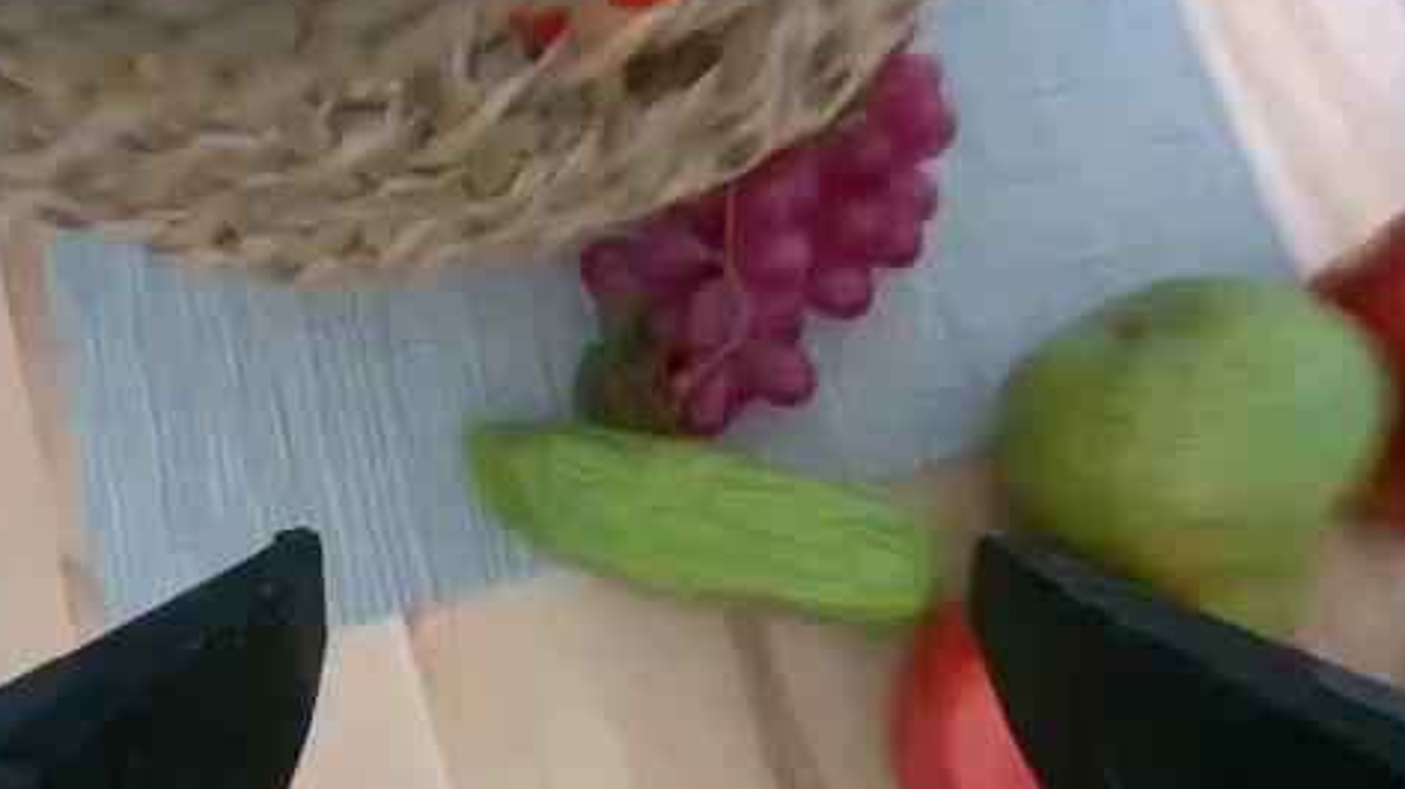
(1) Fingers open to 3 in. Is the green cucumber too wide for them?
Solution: no
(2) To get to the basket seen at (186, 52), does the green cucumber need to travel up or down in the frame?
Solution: up
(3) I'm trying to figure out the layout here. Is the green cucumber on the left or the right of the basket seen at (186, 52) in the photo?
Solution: right
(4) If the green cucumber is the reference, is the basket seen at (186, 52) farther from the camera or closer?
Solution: closer
